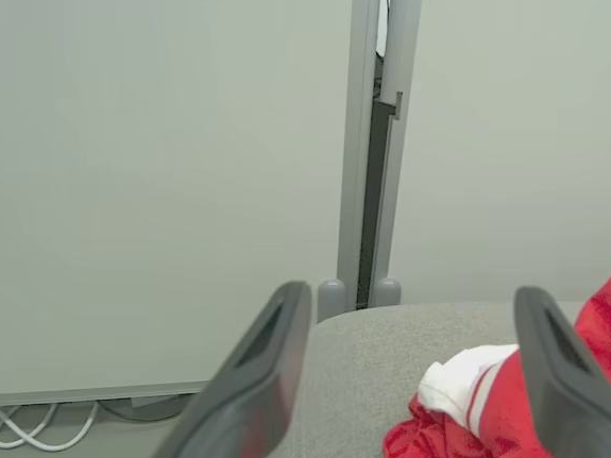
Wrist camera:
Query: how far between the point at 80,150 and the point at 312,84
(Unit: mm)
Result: 275mm
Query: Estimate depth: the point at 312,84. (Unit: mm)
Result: 648mm
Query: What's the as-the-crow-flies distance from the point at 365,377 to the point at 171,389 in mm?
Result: 507mm
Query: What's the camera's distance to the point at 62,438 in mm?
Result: 807mm
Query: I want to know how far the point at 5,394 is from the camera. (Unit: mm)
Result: 782mm
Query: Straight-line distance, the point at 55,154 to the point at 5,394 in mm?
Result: 357mm
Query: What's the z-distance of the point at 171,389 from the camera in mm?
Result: 801mm
